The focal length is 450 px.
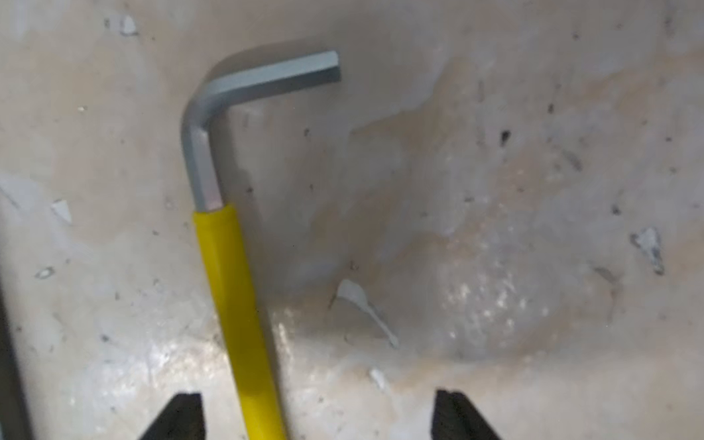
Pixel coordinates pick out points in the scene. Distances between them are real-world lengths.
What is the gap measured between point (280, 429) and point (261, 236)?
0.046 metres

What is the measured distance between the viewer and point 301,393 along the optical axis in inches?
4.56

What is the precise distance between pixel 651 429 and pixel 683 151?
2.51 inches

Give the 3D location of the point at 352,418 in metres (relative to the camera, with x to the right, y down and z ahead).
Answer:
(-0.001, 0.045, 0.119)

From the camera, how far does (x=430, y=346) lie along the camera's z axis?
0.114 meters

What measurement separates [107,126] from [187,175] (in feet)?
0.068

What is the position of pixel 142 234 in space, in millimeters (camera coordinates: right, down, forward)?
(-50, 3, 101)

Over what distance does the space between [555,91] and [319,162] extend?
51mm

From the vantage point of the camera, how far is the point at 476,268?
10.8 centimetres

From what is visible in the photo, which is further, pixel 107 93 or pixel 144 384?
pixel 144 384

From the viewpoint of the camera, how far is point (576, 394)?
12.0 centimetres

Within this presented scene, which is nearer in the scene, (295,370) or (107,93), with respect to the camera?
(107,93)

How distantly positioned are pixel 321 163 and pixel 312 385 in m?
0.052

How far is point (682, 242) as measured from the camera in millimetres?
109

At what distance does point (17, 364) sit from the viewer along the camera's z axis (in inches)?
4.30

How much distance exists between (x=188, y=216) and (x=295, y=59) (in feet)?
0.136

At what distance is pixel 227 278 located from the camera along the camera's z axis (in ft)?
0.331

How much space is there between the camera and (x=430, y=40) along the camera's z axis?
0.304ft

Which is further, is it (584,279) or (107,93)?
(584,279)

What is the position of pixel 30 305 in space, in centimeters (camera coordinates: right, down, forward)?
(-8.0, 2.0, 10.5)

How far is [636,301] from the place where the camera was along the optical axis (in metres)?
0.113
